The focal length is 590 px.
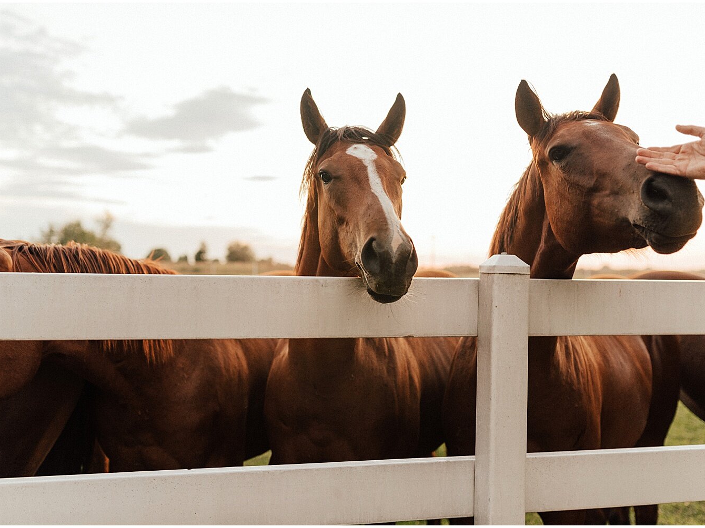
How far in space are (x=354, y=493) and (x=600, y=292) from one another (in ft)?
3.45

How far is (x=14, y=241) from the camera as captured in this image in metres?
2.80

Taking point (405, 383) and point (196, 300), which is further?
point (405, 383)

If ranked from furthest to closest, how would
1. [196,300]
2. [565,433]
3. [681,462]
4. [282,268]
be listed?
[282,268] > [565,433] > [681,462] > [196,300]

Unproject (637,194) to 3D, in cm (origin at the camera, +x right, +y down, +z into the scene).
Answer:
(99, -24, 205)

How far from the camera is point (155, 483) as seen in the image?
167 cm

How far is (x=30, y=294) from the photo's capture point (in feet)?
5.25

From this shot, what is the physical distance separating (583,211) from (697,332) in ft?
1.94

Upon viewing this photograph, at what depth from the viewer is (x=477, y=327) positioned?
1.93 m

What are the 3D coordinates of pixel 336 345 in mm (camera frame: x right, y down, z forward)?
(-69, 353, 2577)

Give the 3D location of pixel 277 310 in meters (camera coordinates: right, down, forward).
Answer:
(-0.23, 0.14, 1.78)

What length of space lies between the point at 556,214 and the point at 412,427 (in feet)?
4.05

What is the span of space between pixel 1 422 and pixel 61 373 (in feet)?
1.06

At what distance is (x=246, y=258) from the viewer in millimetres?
26266

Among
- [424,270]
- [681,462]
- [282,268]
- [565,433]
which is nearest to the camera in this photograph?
[681,462]

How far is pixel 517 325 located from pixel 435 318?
0.26 meters

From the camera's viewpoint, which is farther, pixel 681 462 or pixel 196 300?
pixel 681 462

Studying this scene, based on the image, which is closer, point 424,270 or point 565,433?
point 565,433

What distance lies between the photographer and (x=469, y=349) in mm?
2819

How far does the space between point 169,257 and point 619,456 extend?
3.00 metres

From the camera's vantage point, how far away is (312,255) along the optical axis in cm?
279

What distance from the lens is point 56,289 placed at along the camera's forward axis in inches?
63.7

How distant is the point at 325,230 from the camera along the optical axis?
2.52 metres
